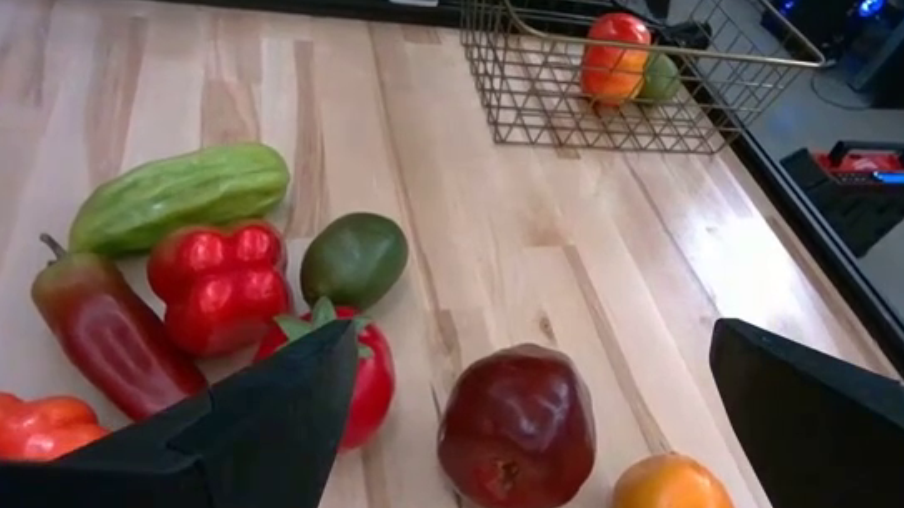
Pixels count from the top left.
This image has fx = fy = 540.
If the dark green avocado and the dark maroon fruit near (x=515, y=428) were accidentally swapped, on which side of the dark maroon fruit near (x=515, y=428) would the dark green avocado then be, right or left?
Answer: Right.
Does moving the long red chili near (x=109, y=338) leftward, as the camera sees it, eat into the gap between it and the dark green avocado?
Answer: No.
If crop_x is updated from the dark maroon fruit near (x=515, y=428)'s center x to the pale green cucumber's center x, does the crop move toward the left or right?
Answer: Left.
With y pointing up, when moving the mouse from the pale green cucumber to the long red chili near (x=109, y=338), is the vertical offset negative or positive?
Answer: Negative.
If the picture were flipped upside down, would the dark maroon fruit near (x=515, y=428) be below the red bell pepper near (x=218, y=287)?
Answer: No.
